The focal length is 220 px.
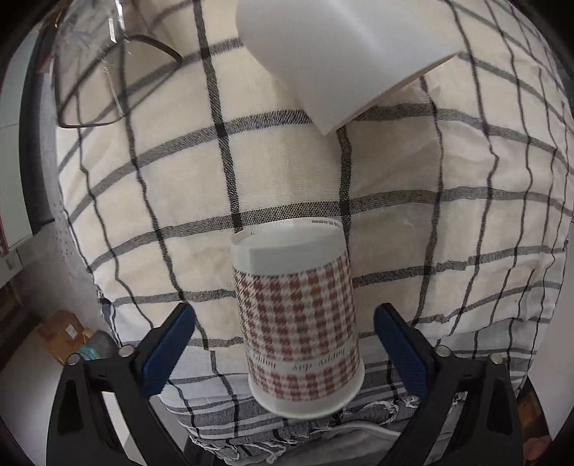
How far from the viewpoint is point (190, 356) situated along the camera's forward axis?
0.20m

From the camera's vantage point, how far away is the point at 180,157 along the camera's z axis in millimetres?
118

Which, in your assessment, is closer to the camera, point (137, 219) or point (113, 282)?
point (137, 219)

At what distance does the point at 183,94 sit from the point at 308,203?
10.3 centimetres

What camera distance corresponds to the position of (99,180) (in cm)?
12.4

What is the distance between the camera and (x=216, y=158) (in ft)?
0.39

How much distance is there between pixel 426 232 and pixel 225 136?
14.0 centimetres

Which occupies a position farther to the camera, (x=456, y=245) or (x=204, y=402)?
(x=204, y=402)

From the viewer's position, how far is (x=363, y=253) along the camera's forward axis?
136mm

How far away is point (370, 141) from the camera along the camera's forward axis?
0.349 feet

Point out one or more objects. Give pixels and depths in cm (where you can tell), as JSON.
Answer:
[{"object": "white cup", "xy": [341, 53]}, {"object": "paper cup", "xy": [297, 315]}, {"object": "checked cloth", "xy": [412, 172], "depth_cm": 11.1}, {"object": "clear glass", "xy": [107, 79]}]

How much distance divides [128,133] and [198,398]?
0.29 m

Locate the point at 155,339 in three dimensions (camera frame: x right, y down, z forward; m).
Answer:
(-0.052, 0.038, 0.071)

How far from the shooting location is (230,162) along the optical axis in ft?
0.39

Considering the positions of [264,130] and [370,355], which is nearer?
[264,130]

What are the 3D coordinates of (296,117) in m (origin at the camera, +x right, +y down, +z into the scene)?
(0.006, -0.068, 0.105)

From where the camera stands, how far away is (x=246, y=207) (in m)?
0.13

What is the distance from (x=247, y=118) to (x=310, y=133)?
36 millimetres
